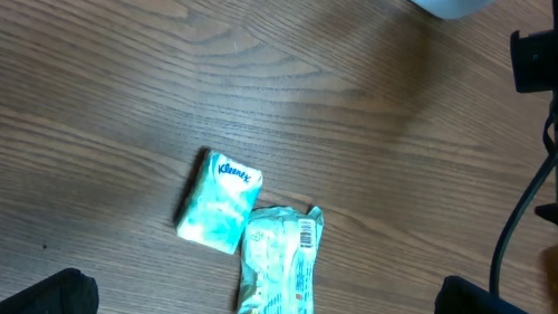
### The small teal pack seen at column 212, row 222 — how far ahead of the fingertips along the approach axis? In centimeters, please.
Roughly 17.3 cm

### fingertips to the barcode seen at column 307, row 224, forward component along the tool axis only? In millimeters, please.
Roughly 203 mm

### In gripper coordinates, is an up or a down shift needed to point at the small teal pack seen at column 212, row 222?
Down

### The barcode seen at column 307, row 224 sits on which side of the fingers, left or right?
Right

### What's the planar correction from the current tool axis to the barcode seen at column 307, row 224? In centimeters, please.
4.2 cm right, then 12.5 cm down

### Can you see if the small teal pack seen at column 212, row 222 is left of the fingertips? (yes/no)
Yes

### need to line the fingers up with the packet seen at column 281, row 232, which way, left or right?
Right

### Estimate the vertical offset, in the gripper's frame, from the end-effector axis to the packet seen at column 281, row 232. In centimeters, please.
12.6 cm down

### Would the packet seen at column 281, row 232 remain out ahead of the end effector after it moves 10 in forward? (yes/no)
No

